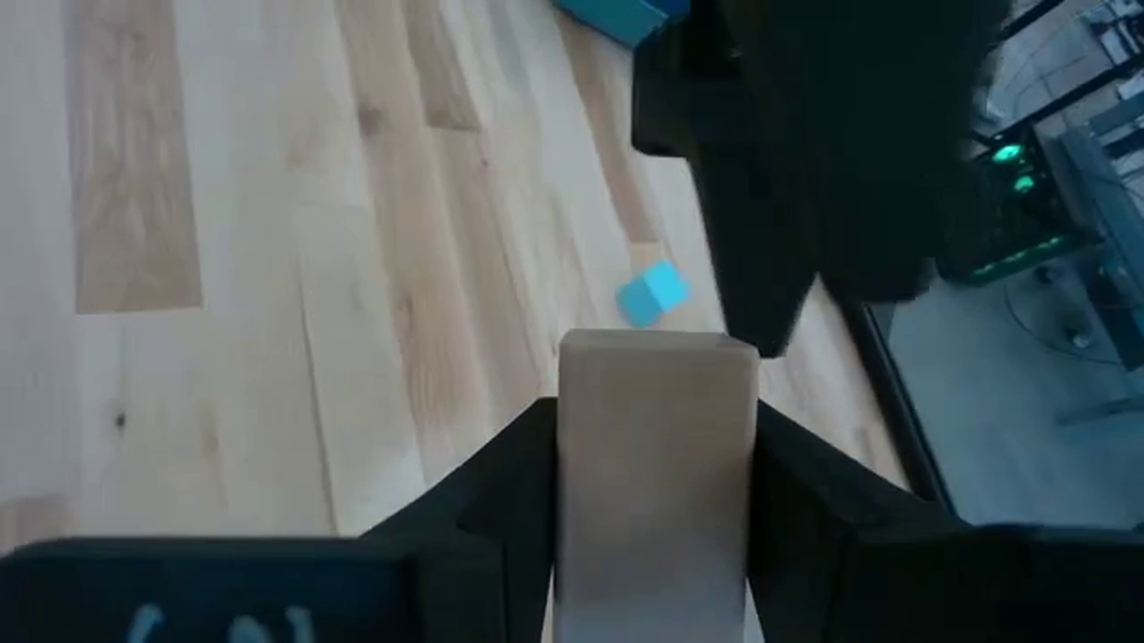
the small cyan block at 656,295 how wide
A. 5.5 centimeters
B. 1.1 centimeters
C. 3.2 centimeters
D. 1.9 centimeters
C
Please, the length of the small cyan block at 656,295?
A. 8.3 centimeters
B. 2.9 centimeters
C. 5.0 centimeters
D. 14.0 centimeters
C
What's the spatial distance between the small cyan block at 656,295 and the tan block at 656,467?
A. 56.1 centimeters
B. 30.5 centimeters
C. 102.9 centimeters
D. 16.6 centimeters
B
Find which of the small cyan block at 656,295 and the tan block at 656,467 lies farther from the camera.
A. the small cyan block
B. the tan block
A
